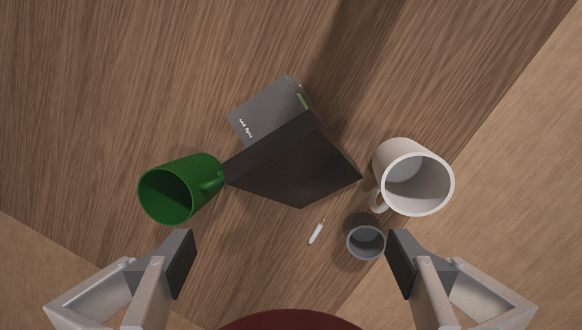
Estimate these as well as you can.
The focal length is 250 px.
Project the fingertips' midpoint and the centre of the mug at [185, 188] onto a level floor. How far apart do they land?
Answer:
220 mm.
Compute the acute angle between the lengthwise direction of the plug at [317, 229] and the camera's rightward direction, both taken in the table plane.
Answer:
64 degrees.
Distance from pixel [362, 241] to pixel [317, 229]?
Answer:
79 mm.
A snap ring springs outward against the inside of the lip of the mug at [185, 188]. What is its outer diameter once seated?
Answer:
83 mm.
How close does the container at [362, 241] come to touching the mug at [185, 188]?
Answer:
201 mm.
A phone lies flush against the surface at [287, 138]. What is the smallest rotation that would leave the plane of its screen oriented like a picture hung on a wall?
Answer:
53 degrees.
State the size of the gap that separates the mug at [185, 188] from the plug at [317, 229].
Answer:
168 mm.
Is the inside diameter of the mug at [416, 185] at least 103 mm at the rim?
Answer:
No.
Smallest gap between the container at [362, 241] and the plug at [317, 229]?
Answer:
38 mm.
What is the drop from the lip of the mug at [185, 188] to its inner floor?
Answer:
104 mm.
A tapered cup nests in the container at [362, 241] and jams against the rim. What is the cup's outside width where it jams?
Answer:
52 mm.
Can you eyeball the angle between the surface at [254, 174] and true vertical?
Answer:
37 degrees.
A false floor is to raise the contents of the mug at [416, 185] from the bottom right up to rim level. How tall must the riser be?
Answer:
96 mm.
